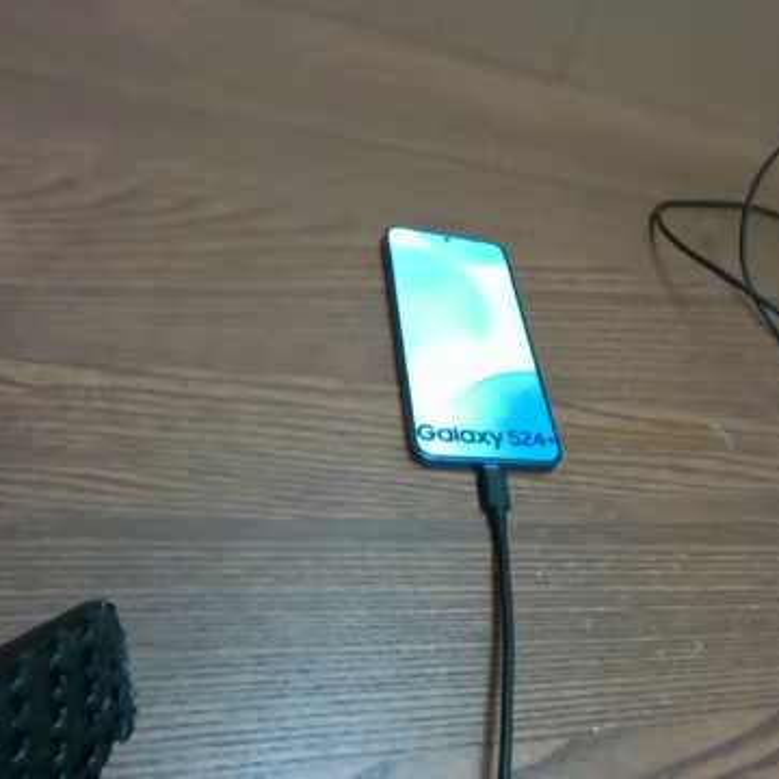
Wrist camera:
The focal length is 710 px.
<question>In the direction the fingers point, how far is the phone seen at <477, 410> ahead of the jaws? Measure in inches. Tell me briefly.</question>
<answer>About 9.2 inches.</answer>
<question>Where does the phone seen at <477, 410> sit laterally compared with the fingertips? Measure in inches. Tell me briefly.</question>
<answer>That's 0.2 inches right.</answer>
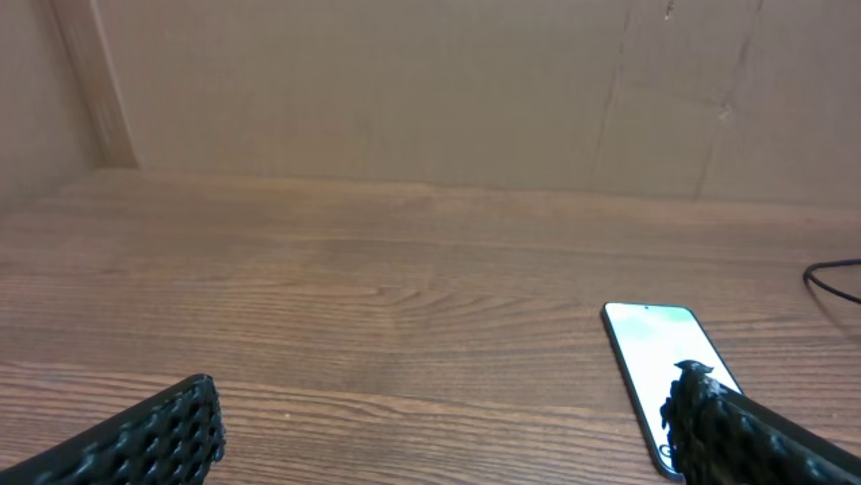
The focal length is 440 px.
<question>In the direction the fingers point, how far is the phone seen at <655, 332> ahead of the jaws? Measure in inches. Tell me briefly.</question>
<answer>About 8.4 inches.</answer>
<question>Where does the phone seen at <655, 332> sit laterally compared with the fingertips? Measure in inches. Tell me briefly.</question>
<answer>That's 7.1 inches right.</answer>
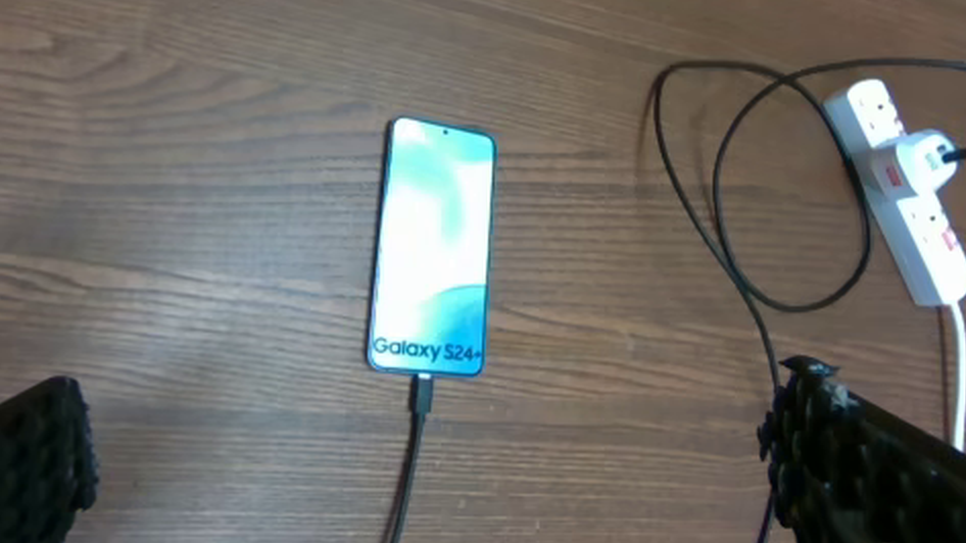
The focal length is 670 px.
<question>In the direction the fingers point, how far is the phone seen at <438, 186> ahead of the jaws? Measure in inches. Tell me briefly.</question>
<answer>About 12.3 inches.</answer>
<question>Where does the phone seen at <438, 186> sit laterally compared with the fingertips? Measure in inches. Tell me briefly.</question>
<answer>That's 0.7 inches right.</answer>
